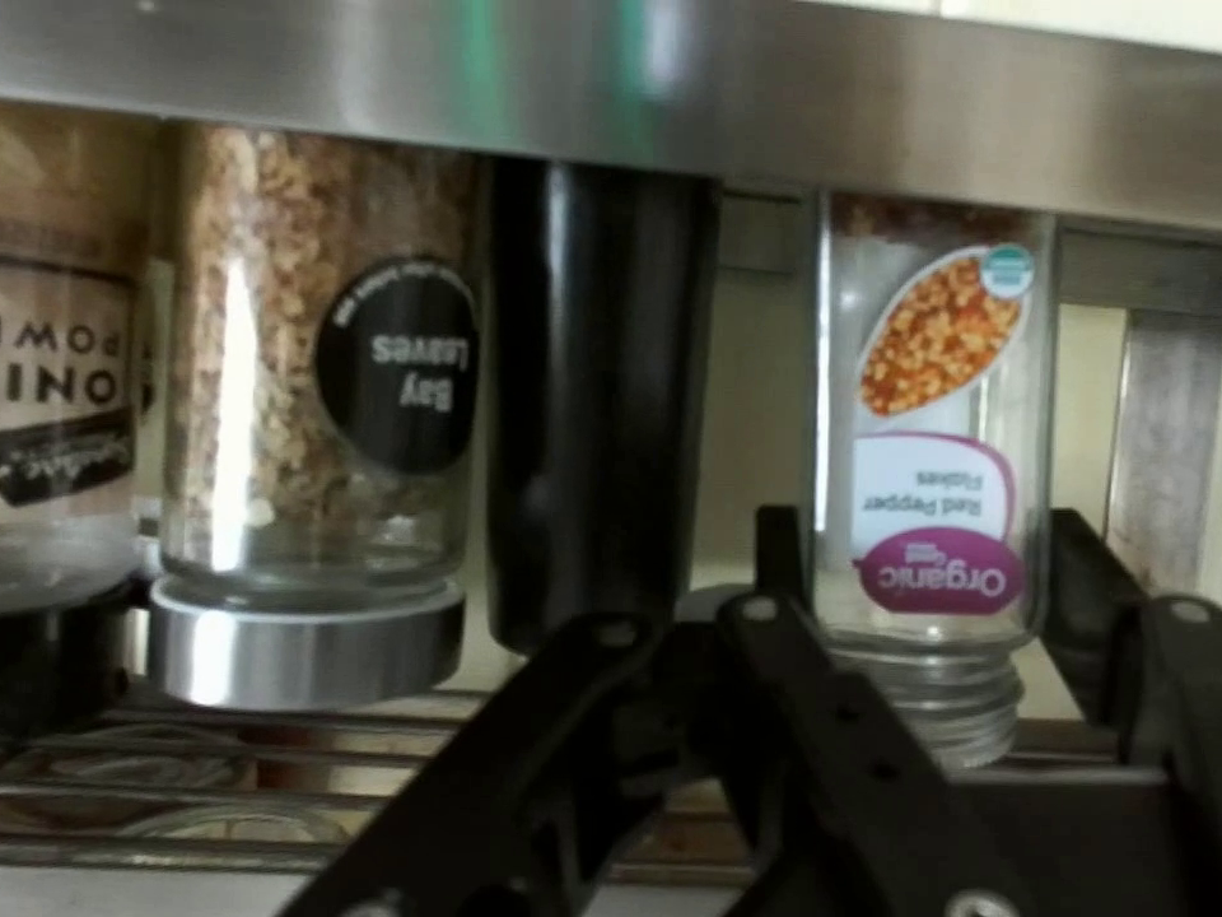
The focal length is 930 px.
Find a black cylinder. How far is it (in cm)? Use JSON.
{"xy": [601, 231], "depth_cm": 14.0}
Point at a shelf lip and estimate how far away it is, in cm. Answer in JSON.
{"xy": [777, 91], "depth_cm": 12.4}
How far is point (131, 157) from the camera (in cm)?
13.4
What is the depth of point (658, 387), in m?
0.149
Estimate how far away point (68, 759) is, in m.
0.176
